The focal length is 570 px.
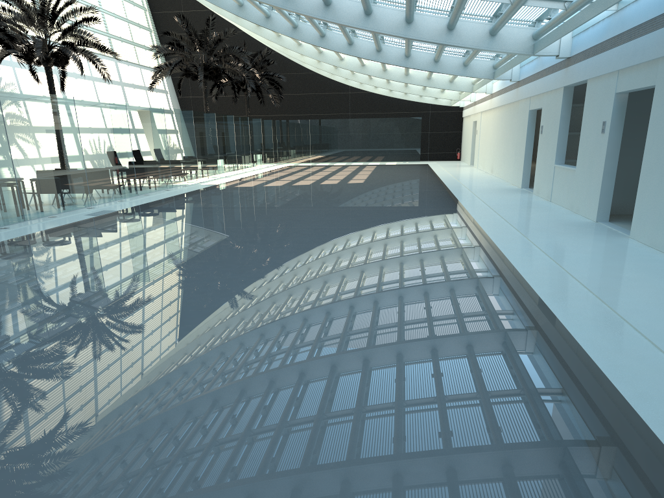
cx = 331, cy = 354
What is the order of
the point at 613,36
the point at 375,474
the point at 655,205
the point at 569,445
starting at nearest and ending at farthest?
the point at 375,474 < the point at 569,445 < the point at 655,205 < the point at 613,36

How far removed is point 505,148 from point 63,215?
1549 centimetres

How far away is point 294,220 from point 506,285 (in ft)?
21.5

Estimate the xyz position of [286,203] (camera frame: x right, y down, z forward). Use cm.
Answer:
(-122, -408, 1529)

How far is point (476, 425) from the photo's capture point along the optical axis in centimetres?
346

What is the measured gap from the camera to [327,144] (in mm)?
36296

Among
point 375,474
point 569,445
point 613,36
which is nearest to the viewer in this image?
point 375,474

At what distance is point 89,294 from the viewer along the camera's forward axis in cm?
658

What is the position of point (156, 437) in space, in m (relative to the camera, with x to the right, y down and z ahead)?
(-1.05, 0.50, 3.39)

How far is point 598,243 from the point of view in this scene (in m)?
8.79

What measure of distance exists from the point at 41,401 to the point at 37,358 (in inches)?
36.4

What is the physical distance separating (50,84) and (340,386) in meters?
21.4

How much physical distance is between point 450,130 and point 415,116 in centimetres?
242

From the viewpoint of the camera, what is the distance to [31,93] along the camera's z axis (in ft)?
40.7

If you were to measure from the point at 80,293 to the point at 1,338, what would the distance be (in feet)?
5.22

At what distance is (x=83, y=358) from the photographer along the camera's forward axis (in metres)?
4.64

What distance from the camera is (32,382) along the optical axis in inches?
165

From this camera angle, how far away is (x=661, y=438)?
129 inches

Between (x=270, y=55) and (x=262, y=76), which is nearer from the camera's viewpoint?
(x=262, y=76)

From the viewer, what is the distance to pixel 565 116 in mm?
13523

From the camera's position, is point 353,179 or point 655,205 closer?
point 655,205

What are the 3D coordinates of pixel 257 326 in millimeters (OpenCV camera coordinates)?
(-709, -262, 5349)

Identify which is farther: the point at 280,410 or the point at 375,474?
the point at 280,410
